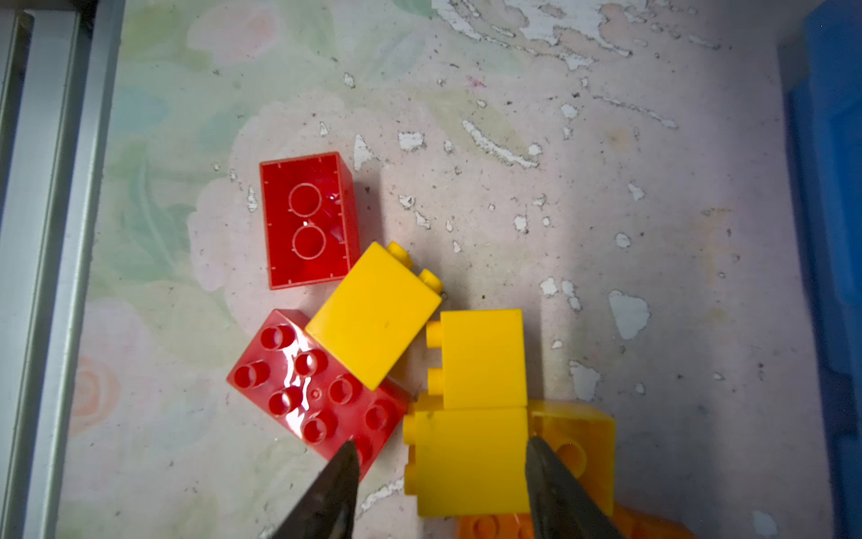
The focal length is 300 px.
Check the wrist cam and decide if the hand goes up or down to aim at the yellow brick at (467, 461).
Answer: down
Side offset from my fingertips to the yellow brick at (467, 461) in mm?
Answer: right 11 mm
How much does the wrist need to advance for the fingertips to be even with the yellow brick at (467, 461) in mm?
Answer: around 6 mm
